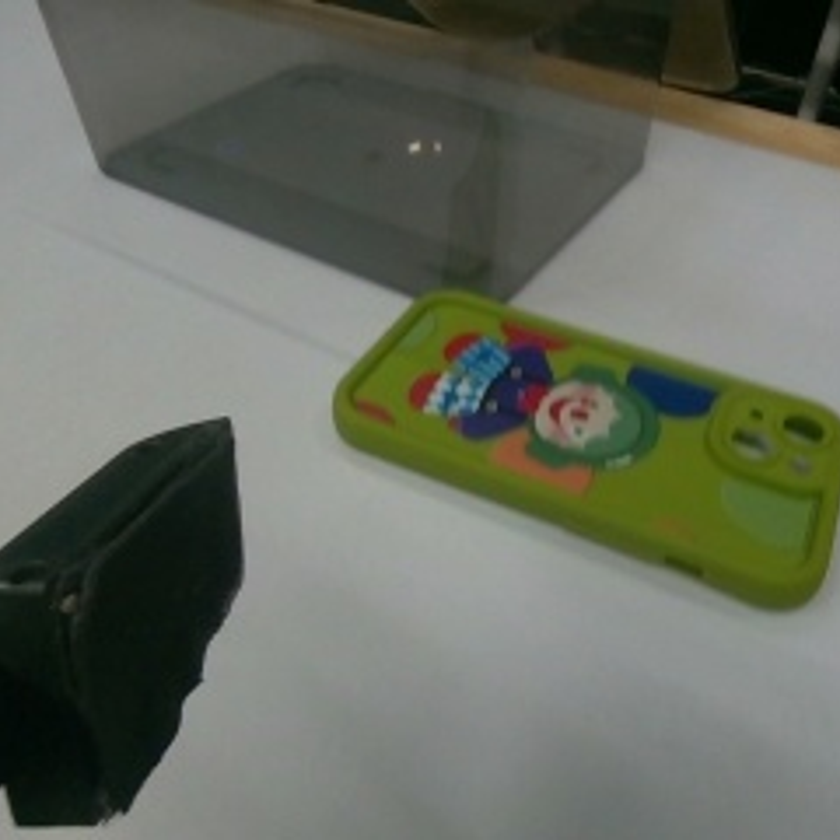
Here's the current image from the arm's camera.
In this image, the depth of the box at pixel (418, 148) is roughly 24.8 cm.
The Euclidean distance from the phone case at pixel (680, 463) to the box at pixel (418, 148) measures 13.1 cm.
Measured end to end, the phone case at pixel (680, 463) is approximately 14.8 cm.
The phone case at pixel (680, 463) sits 22.3 cm from the camera.
